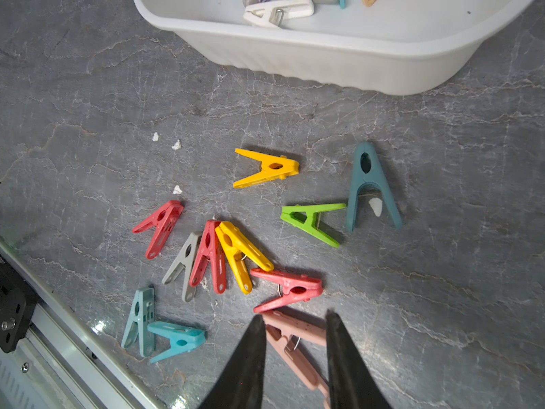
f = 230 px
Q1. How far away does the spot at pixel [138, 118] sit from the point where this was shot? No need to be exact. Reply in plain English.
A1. Somewhere near 25 centimetres.

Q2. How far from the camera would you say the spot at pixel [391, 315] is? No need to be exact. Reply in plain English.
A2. The camera is 15 centimetres from the spot at pixel [391, 315].

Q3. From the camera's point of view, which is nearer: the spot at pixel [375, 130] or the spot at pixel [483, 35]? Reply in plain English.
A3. Pretty sure it's the spot at pixel [483, 35].

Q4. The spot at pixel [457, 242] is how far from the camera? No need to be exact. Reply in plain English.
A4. It's about 14 centimetres away.

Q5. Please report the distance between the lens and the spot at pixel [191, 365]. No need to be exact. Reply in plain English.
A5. 21 centimetres from the camera.

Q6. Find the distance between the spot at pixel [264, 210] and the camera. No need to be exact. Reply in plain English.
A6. About 19 centimetres from the camera.

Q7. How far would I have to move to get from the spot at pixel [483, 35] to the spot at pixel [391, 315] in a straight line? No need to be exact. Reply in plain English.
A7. ~15 centimetres

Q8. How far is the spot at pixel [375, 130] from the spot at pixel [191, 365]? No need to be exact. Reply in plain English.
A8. About 24 centimetres.

